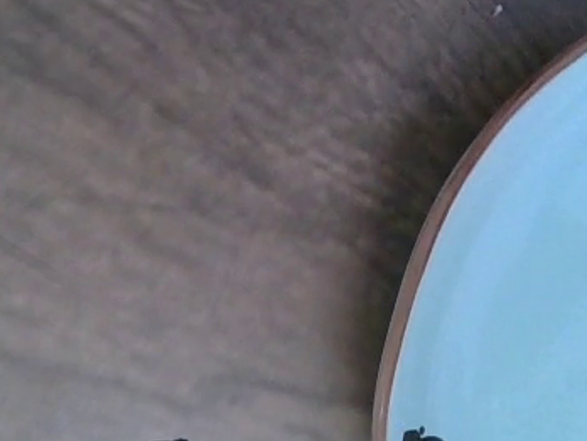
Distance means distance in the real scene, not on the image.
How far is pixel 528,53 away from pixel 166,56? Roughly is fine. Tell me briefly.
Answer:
Straight-line distance, pixel 528,53 to pixel 166,56: 4 inches.
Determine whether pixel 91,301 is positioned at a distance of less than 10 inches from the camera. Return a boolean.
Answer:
true
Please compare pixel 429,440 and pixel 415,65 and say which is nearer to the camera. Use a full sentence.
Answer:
Comparing how far pixel 429,440 and pixel 415,65 are from the camera, the nearer is pixel 429,440.
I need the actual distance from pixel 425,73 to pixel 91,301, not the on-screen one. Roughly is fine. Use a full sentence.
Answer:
distance from pixel 425,73 to pixel 91,301 is roughly 4 inches
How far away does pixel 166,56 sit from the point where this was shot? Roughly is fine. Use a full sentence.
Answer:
From where the picture was taken, pixel 166,56 is about 6 inches away.
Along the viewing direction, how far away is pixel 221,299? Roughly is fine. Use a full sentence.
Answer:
From the look of it, pixel 221,299 is 6 inches from the camera.
